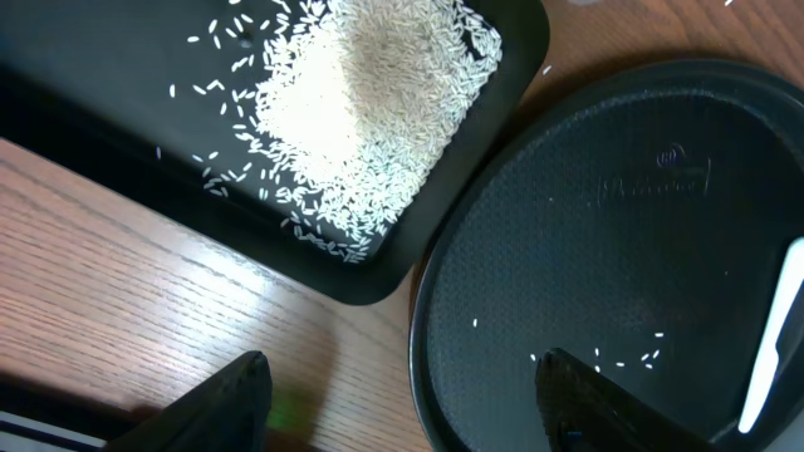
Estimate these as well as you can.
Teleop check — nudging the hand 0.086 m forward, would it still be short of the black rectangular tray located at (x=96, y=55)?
yep
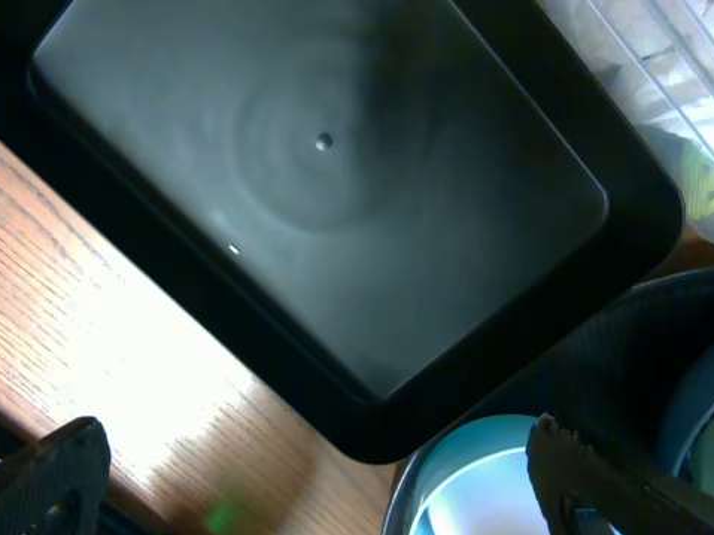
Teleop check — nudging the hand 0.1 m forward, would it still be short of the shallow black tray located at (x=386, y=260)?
yep
